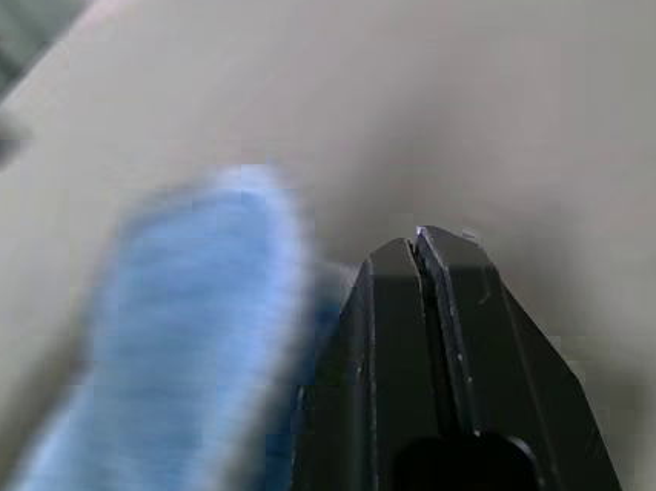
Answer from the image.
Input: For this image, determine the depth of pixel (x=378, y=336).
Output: 6.8 cm
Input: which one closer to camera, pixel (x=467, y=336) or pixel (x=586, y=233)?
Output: Pixel (x=467, y=336)
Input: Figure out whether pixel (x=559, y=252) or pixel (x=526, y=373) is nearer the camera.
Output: Pixel (x=526, y=373)
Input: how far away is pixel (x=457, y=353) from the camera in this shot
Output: 6.7 cm
